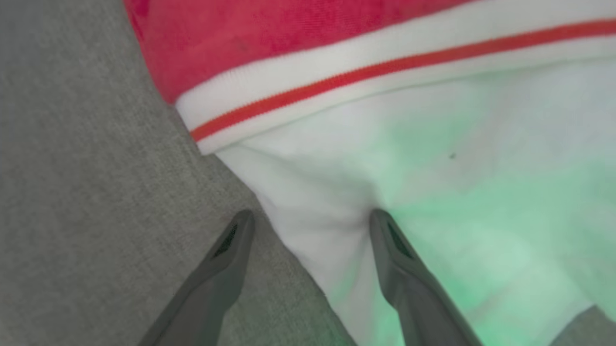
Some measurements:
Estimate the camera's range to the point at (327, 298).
Its depth is about 9.5 cm.
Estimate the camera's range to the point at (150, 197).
Its depth is about 9.5 cm.
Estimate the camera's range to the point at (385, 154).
Its depth is about 8.6 cm.
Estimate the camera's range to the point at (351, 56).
Its depth is about 8.4 cm.
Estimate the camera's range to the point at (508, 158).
Its depth is about 8.4 cm.
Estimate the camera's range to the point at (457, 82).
Its depth is about 8.3 cm.
